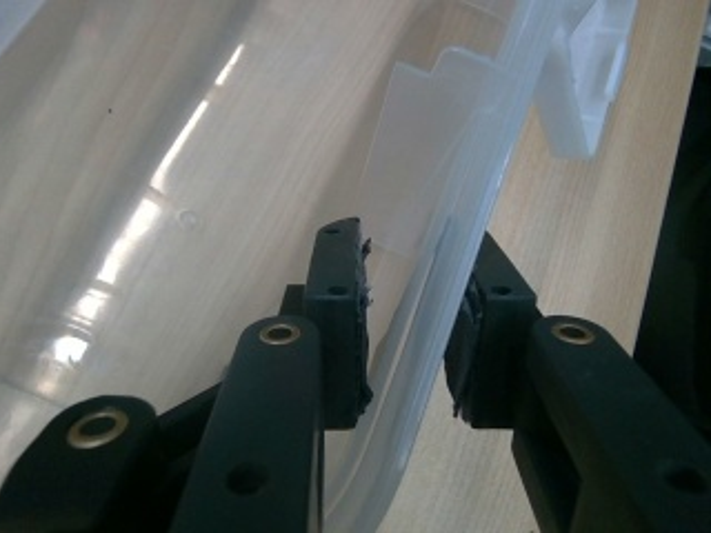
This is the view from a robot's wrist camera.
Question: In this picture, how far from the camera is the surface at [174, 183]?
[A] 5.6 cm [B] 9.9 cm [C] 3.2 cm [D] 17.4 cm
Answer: [D] 17.4 cm

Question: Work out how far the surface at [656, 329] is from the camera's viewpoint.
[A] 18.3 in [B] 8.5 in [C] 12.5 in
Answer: [B] 8.5 in

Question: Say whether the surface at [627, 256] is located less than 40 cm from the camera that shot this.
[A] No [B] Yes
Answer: [B] Yes

